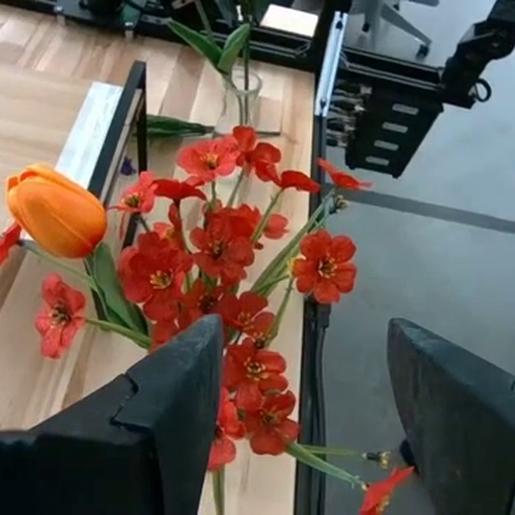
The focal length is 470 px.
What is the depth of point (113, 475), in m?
0.047
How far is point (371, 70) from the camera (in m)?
0.775
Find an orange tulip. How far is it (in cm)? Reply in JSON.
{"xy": [57, 212], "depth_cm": 19.3}
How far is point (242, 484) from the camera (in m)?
0.424
